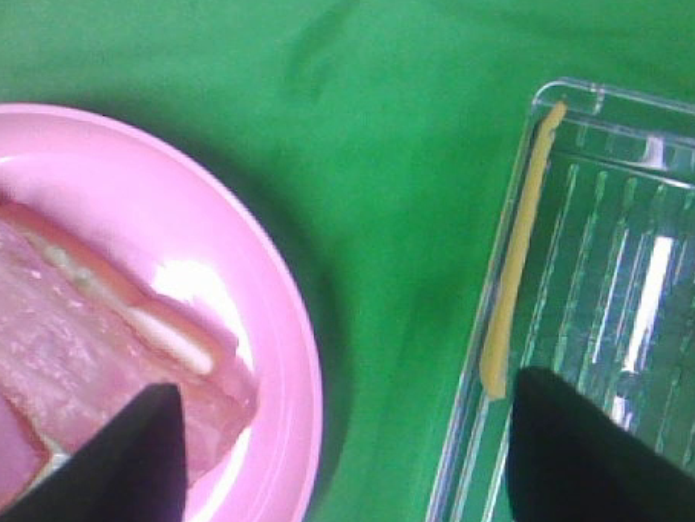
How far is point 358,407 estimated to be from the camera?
0.299 meters

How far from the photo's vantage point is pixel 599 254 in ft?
0.977

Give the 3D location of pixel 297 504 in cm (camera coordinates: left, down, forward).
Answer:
(1.8, 8.5, 27.3)

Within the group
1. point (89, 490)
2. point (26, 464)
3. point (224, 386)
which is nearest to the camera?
point (89, 490)

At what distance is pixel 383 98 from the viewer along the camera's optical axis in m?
0.297

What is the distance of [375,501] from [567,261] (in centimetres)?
11.9

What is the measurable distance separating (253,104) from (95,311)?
0.099 meters

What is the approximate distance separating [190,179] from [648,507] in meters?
0.213

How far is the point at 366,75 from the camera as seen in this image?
29.7 centimetres

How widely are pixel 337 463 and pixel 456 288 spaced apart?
8.2 centimetres

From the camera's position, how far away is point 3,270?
0.265 metres

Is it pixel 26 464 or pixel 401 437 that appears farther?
pixel 401 437

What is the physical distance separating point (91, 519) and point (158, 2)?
0.256 metres

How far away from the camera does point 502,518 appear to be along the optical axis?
0.300 metres

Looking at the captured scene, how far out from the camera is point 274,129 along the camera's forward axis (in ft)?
0.976

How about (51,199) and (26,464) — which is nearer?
(26,464)

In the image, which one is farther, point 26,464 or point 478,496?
point 478,496

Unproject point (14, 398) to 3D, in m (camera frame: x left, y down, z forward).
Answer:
(0.114, 0.047, 0.264)

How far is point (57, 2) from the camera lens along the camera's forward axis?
0.297m

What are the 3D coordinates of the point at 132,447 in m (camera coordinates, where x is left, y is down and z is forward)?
(0.026, 0.023, 0.095)

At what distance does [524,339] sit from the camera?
299 millimetres

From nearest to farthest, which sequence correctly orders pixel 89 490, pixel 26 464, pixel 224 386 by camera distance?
pixel 89 490 < pixel 26 464 < pixel 224 386

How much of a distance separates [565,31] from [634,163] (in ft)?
0.188
